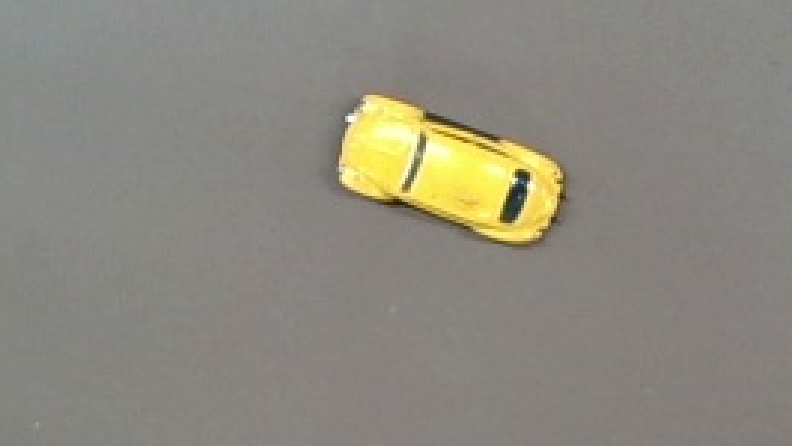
the yellow beetle car camera depth	0.538 metres
length (the yellow beetle car)	0.106 metres
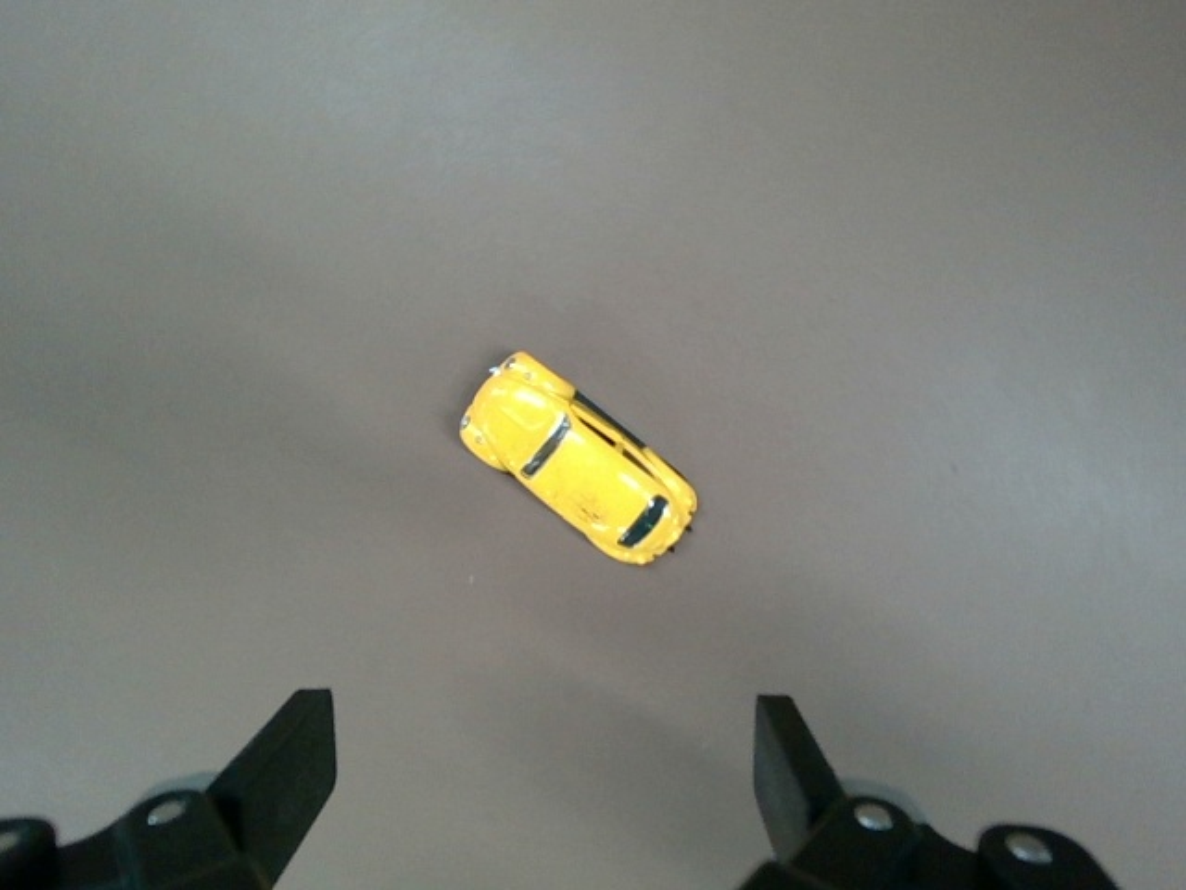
the yellow beetle car camera depth	0.290 metres
